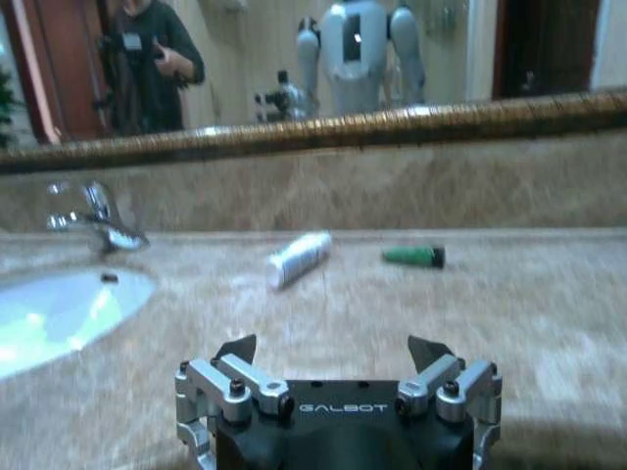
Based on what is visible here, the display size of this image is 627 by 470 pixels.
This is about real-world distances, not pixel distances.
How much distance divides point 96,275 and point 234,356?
25.91 inches

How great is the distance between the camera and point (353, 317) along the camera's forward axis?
1.349ft

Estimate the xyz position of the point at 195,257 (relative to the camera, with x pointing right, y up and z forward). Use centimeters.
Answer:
(-24.3, -2.3, 63.9)

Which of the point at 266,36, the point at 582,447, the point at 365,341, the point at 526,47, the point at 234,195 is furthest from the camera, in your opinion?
the point at 266,36

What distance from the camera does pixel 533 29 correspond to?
141.9cm

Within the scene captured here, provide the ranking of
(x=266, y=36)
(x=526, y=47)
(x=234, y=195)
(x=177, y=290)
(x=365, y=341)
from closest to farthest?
1. (x=365, y=341)
2. (x=177, y=290)
3. (x=234, y=195)
4. (x=526, y=47)
5. (x=266, y=36)

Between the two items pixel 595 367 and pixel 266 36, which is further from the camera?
pixel 266 36

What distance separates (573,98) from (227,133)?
63.1 cm

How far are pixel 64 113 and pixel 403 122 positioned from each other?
2.572 m

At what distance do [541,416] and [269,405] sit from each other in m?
0.269

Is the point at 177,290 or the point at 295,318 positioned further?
the point at 177,290

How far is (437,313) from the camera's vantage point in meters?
0.403

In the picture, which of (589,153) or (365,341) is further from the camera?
(589,153)

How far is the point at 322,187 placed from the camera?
0.658 meters

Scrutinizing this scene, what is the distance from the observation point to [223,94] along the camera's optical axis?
2.788 metres

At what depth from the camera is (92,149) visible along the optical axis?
75.0 cm

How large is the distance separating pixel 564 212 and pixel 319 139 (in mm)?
459

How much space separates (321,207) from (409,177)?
179mm

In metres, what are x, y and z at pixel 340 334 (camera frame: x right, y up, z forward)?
(0.029, -0.083, 0.384)

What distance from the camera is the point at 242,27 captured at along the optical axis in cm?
301.0

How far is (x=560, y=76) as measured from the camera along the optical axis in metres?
1.213

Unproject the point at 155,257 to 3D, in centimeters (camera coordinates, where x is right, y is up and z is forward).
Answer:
(-33.6, -2.3, 66.2)

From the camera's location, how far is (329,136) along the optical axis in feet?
2.048
